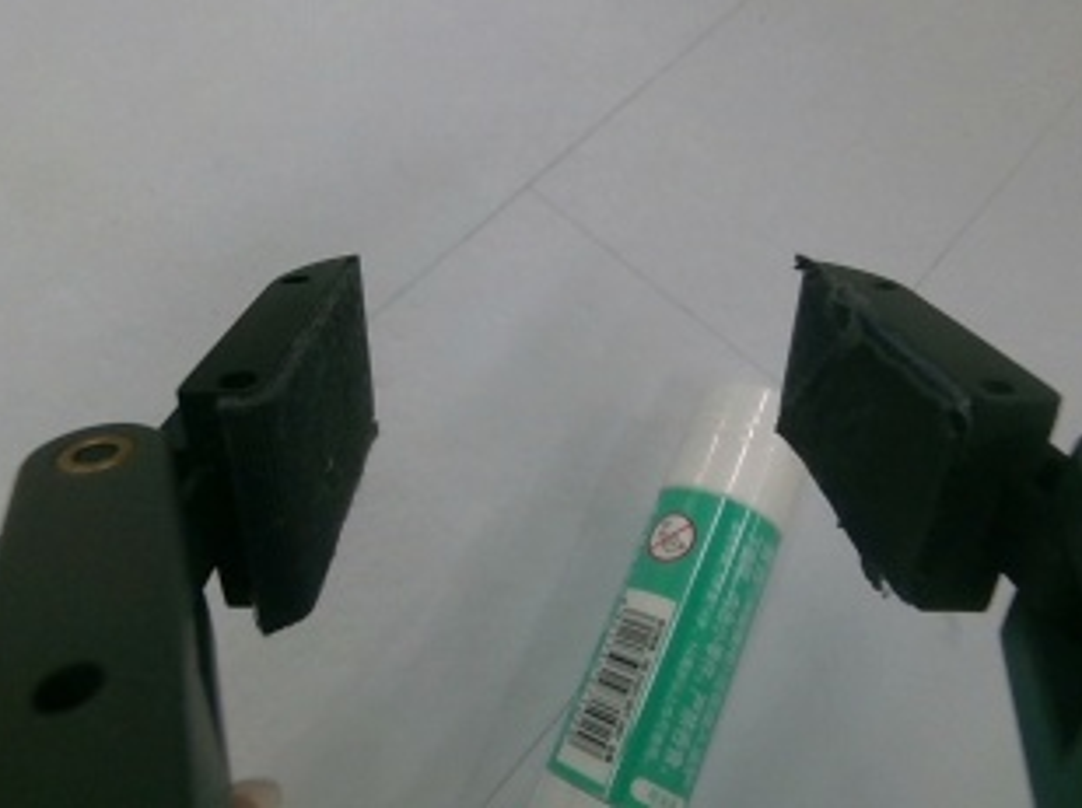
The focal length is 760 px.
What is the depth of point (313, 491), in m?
0.09
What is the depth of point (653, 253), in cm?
19.3
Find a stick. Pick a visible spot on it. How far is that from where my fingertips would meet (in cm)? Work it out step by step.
Where the fingertips would meet: at (562, 355), depth ≈ 10.8 cm
Stick: at (681, 606), depth ≈ 13.5 cm
Ahead = object depth − fingertip depth = 13.5 − 10.8 = 2.7 cm
Right of the fingertips ≈ 2.2 cm
Down from the fingertips ≈ 4.3 cm
Distance = √(ahead² + right² + down²) = √(2.7² + 2.2² + 4.3²) = 5.5 cm
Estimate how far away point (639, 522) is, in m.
0.17
